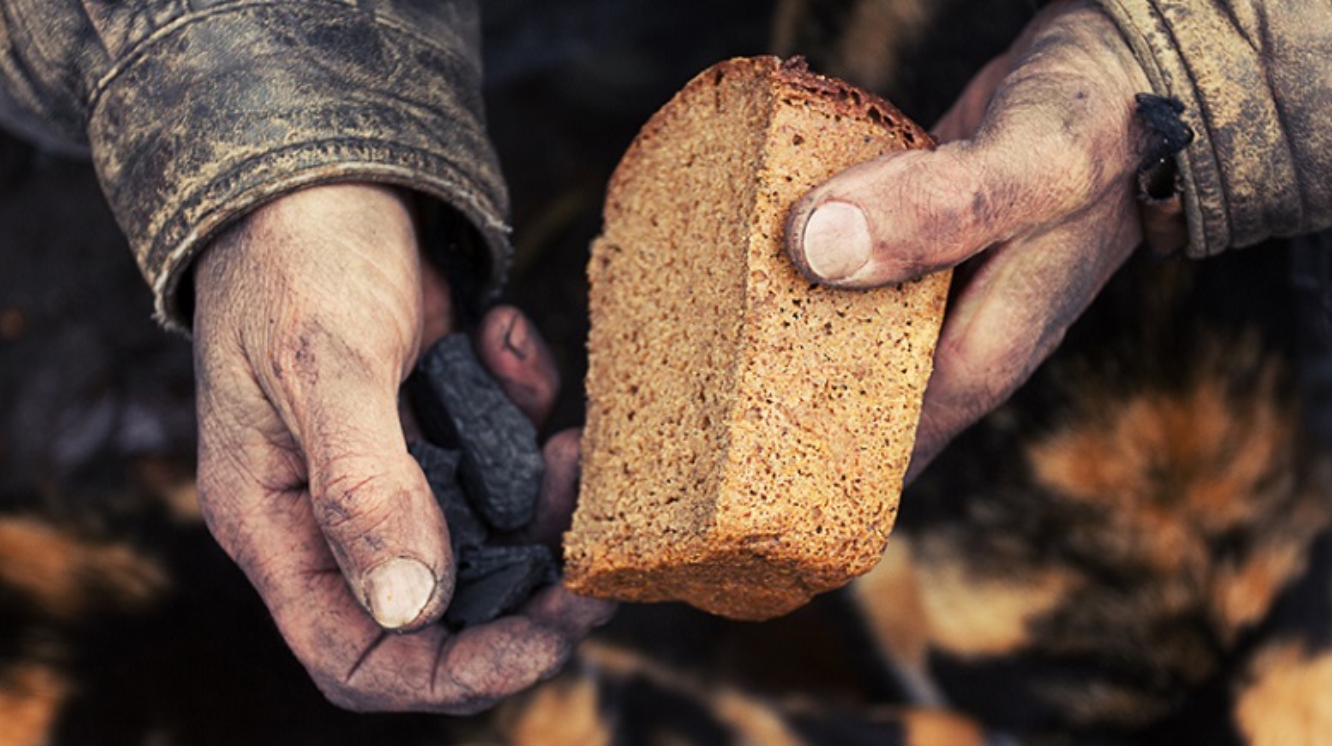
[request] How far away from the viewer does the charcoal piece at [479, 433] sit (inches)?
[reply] Estimated at 17 inches.
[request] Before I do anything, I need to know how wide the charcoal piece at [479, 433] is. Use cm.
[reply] Around 2 centimetres, I'd say.
